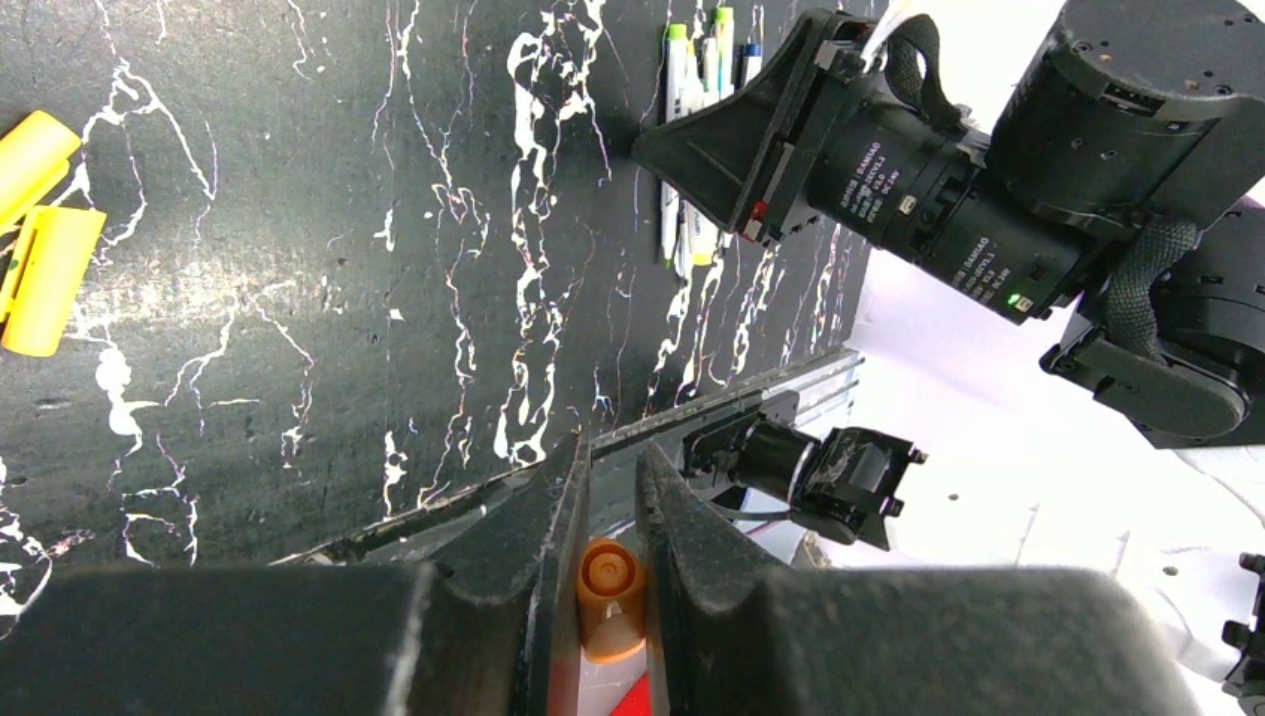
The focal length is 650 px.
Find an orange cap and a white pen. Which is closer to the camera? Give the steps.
Orange cap: at (612, 575), depth ~ 10.4 cm
White pen: at (673, 96), depth ~ 35.5 cm
Compare the depths: 10.4 < 35.5
Answer: orange cap
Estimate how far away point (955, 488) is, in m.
0.46
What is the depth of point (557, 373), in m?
0.36
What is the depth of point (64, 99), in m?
0.17
